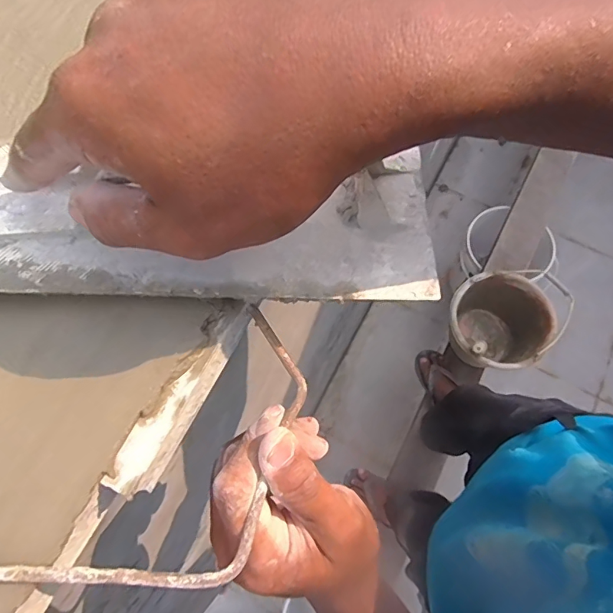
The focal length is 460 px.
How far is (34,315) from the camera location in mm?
197

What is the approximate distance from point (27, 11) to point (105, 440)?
0.844 ft

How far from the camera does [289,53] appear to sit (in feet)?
0.37

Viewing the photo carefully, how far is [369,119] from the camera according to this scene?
0.12 meters

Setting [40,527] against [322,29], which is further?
[40,527]

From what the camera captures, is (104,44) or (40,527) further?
(40,527)

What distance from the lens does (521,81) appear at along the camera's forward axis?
116 mm

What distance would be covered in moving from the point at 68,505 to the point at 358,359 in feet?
5.07

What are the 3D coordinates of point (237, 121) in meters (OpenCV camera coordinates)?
(-0.017, -0.046, 0.116)

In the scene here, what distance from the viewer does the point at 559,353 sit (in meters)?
1.64

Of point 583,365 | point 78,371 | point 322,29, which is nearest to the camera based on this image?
point 322,29

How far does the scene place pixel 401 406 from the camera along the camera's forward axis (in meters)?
1.68

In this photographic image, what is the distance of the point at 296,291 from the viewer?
19.9 cm

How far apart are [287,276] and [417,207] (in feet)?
0.22

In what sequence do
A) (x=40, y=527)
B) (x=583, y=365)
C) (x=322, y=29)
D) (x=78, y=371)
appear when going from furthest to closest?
(x=583, y=365) → (x=78, y=371) → (x=40, y=527) → (x=322, y=29)

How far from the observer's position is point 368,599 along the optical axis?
0.815 ft

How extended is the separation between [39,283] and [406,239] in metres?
0.16

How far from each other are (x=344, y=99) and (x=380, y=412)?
1.64 metres

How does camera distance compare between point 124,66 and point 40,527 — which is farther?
point 40,527

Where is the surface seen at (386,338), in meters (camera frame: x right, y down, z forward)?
(0.294, 0.118, 1.703)

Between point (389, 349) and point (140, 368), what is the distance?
155.5cm

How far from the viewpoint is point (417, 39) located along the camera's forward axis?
0.358ft

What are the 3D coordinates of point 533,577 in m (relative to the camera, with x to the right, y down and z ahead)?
(0.132, 0.157, 0.269)
